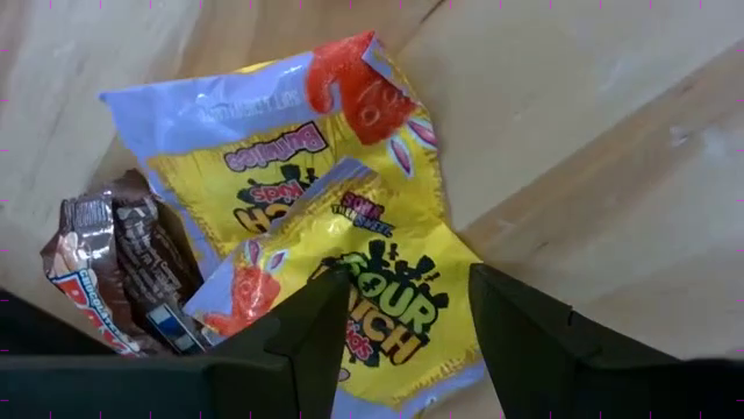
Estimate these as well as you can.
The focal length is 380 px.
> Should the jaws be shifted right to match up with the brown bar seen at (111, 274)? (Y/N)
N
